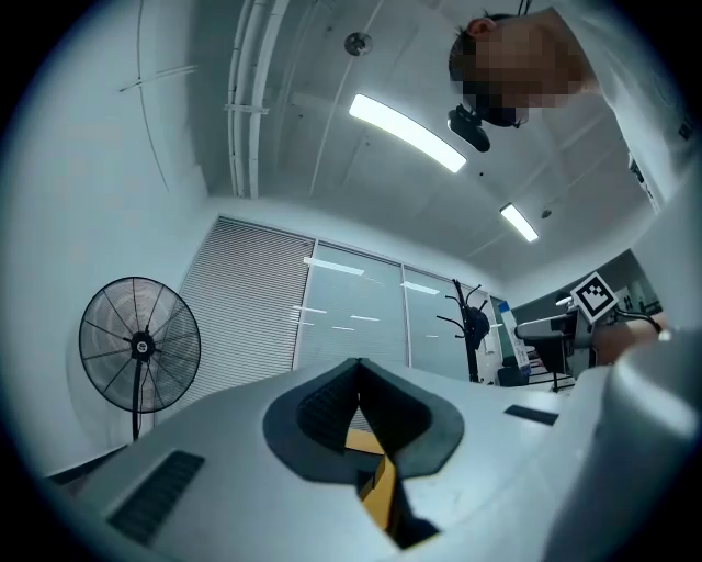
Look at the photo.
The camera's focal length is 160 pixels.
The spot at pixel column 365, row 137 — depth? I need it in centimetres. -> The spot at pixel column 365, row 137 sits about 172.8 cm away.
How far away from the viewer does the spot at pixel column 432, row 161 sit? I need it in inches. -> Estimated at 74.6 in.
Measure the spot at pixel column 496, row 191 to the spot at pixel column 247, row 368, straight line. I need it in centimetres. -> 398.6 cm or so.
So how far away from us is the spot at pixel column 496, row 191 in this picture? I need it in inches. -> Around 81.7 in.
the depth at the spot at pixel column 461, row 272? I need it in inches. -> Close to 99.4 in.
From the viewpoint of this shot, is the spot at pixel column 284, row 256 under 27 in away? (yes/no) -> no
